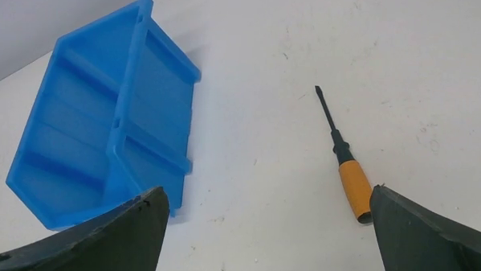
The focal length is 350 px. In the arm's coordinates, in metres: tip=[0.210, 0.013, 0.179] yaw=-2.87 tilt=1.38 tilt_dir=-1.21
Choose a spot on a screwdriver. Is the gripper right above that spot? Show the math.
Screwdriver: at (354, 181)
Where the gripper would land: (354, 259)
Error right in the image: about 0.011 m
Error up in the image: about 0.061 m
Image right, in the arm's axes = (cos(yaw), sin(yaw)) = (cos(-2.87), sin(-2.87)) = (-0.963, -0.268)
Image up, in the arm's axes = (-sin(yaw), cos(yaw)) = (0.268, -0.963)
Move = error right * image right + error up * image up = 0.011 * (-0.963, -0.268) + 0.061 * (0.268, -0.963) = (0.006, -0.062) m
New position = tip + move = (0.210, 0.013) + (0.006, -0.062) = (0.216, -0.049) m
Distance to move = sqrt(0.006^2 + (-0.062)^2) = 0.062 m
Lined up (within 0.02 m)? 0.062 >= 0.02, so no
